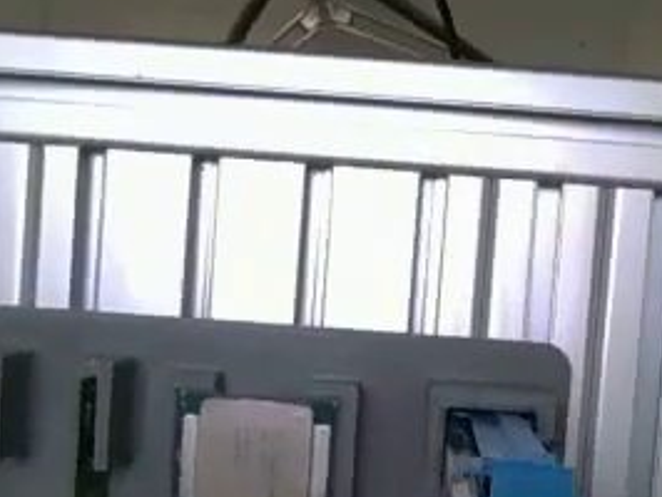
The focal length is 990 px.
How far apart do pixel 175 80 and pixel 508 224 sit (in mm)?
125

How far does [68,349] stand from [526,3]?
92.7 cm

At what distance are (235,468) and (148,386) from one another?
4.2 cm

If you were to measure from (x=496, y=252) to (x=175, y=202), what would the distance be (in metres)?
0.11

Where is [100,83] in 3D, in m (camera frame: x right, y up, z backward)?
(-0.079, 0.056, -0.355)

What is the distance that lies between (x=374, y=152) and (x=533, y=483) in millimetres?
173

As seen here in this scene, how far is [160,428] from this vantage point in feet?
1.09

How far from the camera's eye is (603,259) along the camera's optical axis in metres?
0.34

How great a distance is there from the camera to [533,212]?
33.8 centimetres

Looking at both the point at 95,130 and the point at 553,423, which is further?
the point at 95,130

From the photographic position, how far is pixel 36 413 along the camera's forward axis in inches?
13.24

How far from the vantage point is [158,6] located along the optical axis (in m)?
1.19

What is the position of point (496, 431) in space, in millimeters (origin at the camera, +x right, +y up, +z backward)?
(42, -47, -246)

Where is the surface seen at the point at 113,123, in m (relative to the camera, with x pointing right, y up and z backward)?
(-0.074, 0.042, -0.352)

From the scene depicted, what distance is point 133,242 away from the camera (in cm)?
34.8

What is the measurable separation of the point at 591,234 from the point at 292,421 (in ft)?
0.39

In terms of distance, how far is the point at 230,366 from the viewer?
33.2 cm

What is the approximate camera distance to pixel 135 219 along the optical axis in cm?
34.9

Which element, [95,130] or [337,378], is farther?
[95,130]

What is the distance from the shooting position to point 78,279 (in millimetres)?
350

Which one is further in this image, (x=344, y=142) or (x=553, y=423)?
(x=344, y=142)
